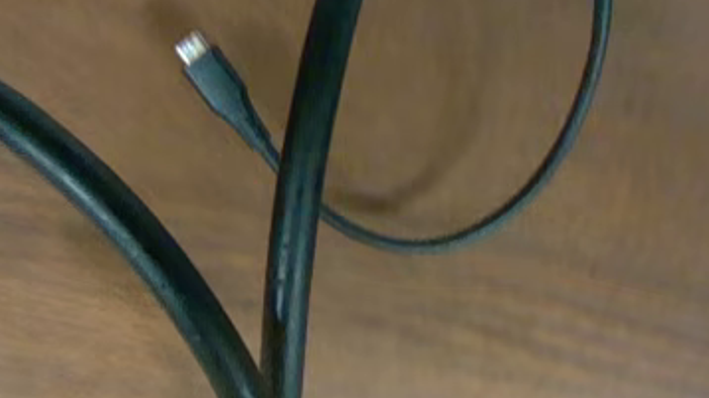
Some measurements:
Is the surface at (656, 169) or is the surface at (177, 141) the farther one from the camera? Answer in JSON.

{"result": "surface at (656, 169)"}

Is the surface at (383, 90) or is the surface at (8, 353) the farther one from the camera? Answer in JSON.

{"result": "surface at (383, 90)"}

Is the surface at (40, 309) or is the surface at (511, 125) the farther one from the camera? Answer in JSON.

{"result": "surface at (511, 125)"}

Is the surface at (456, 363) less than 0.6 m out from the lens? Answer in JSON.

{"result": true}

how far away is the surface at (511, 125) from the surface at (383, 90)
Answer in metres. Answer in JSON.

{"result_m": 0.059}

How far is the surface at (656, 169) located from the surface at (177, 141), in metres? Answer in JSON.

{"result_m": 0.211}

